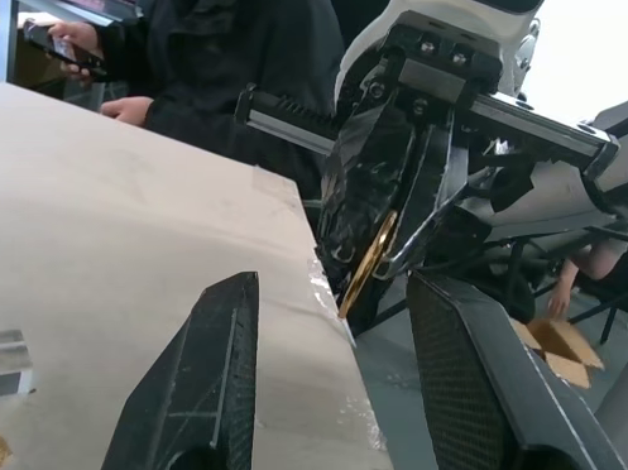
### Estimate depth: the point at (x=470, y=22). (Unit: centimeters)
16.2 cm

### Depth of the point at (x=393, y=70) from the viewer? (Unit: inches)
6.0 in

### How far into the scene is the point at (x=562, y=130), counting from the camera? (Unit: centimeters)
18.1 cm

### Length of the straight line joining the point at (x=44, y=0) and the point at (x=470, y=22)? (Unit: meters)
1.367 m

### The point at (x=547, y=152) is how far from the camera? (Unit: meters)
0.183 m

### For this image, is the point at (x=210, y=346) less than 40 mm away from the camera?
no

